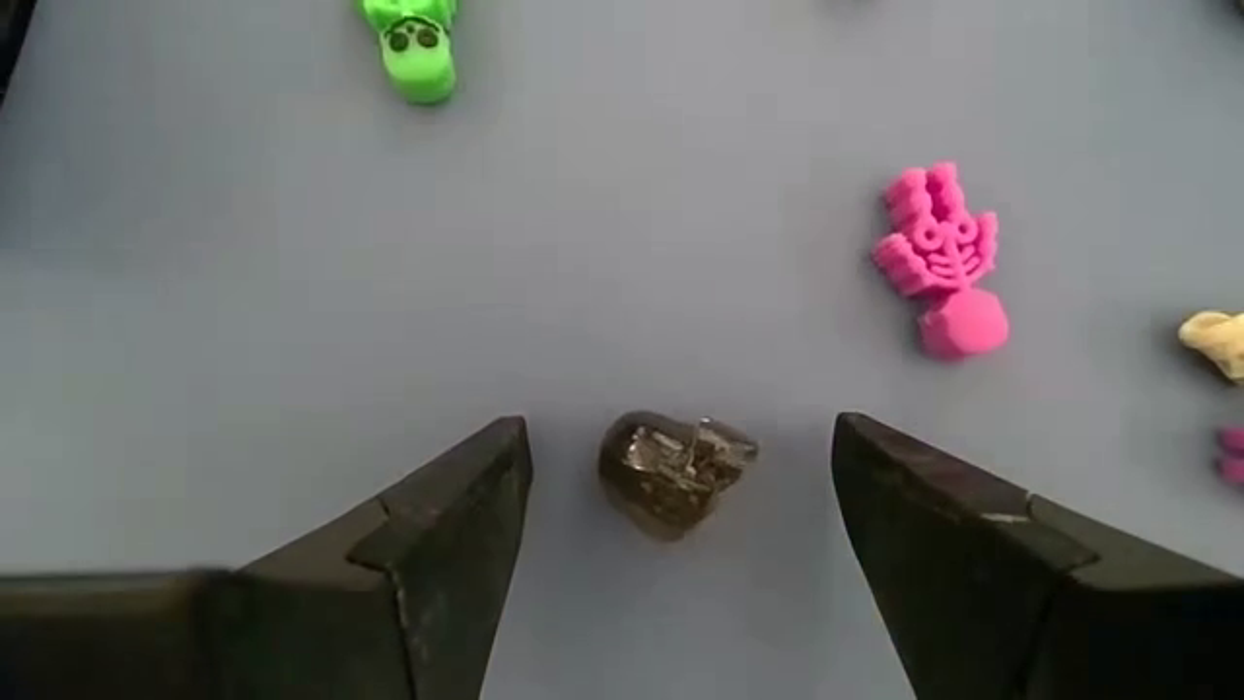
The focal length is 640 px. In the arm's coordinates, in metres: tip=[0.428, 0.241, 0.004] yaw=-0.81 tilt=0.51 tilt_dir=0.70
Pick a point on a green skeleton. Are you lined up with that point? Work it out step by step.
Green skeleton: pixel (424, 76)
Going straight down, the gripper lands at: (680, 454)
Offset right in the picture: about -0.043 m
Offset up in the picture: about 0.062 m
Picture right, in the arm's axes = (cos(yaw), sin(yaw)) = (cos(-0.81), sin(-0.81)) = (0.689, -0.724)
Picture up, in the arm's axes = (-sin(yaw), cos(yaw)) = (0.724, 0.689)
Move = offset right * picture right + offset up * picture up = -0.043 * (0.689, -0.724) + 0.062 * (0.724, 0.689) = (0.015, 0.074) m
Target = tip + move = (0.428, 0.241) + (0.015, 0.074) = (0.443, 0.315) m
Length of the move = sqrt(0.015^2 + 0.074^2) = 0.076 m
Lined up (within 0.02 m)? 0.076 >= 0.02, so no
